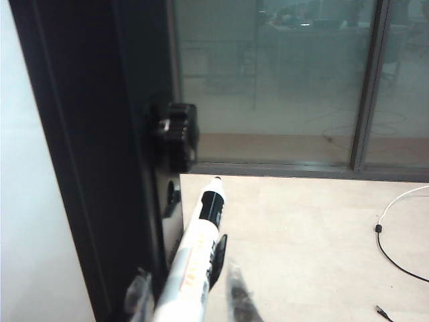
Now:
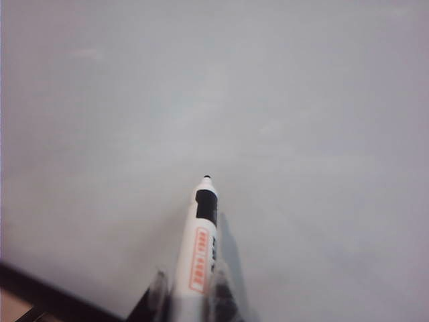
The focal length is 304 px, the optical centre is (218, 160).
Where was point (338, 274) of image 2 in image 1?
out of view
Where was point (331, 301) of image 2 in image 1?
out of view
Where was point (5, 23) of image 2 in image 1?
out of view
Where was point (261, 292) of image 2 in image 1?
out of view
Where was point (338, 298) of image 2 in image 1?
out of view
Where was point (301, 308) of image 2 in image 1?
out of view
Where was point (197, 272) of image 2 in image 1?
moved
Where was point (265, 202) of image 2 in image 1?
out of view
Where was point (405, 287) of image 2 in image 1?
out of view
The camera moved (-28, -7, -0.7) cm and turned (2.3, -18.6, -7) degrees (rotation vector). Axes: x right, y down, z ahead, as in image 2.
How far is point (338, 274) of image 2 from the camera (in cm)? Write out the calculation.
Same point in image 1: out of view, so can't triangulate
Depth by eye: about 21.9 cm
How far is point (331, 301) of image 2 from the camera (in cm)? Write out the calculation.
Same point in image 1: out of view, so can't triangulate
Depth by eye: about 22.8 cm
